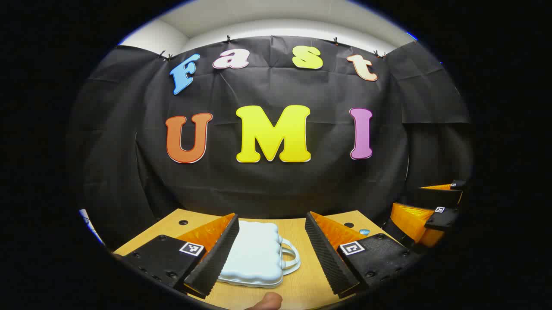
<question>What depth would a depth sensor at the camera report for the spot at (260, 114) (centimetres)?</question>
<answer>Approximately 57.7 cm</answer>
<question>How far off is the spot at (362, 220) from the spot at (192, 153) (centimetres)?</question>
<answer>Approximately 93.2 cm</answer>
<question>How far does the spot at (192, 153) lie from the point of view of this shot (centimetres)?</question>
<answer>Approximately 58.1 cm</answer>
<question>Tell me how far into the scene the spot at (198, 163) sits, measured from the camera. Measure in centimetres.</question>
<answer>Approximately 58.4 cm</answer>
<question>Find the depth of the spot at (260, 80). Measure in centimetres.</question>
<answer>Approximately 57.1 cm</answer>
<question>Depth of the spot at (256, 202) from the viewer (centimetres)?</question>
<answer>Approximately 60.2 cm</answer>
